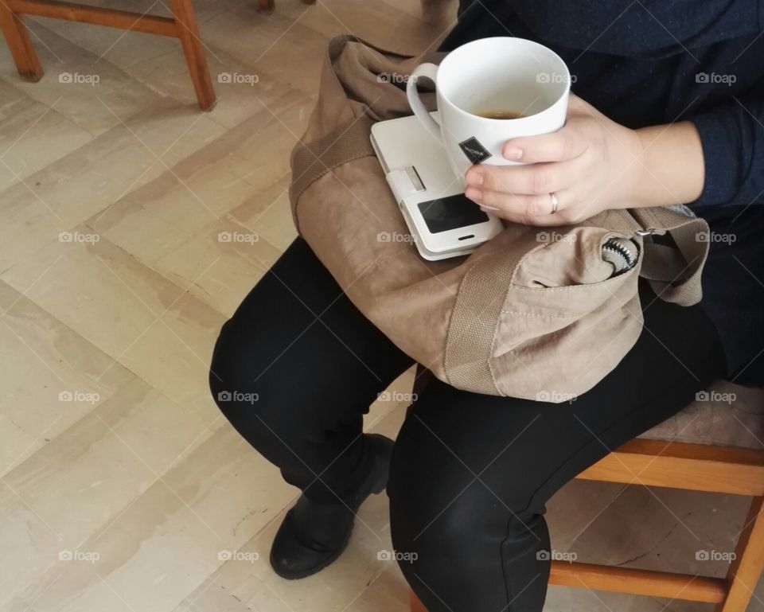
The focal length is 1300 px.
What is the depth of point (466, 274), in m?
1.000
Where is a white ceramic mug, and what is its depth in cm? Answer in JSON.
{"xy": [489, 94], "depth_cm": 103.7}
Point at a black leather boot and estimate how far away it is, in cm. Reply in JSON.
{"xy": [325, 521], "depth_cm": 138.4}
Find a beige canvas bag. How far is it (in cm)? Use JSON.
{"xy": [490, 290], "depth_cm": 98.5}
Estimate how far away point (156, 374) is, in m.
1.613
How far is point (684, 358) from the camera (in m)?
1.069
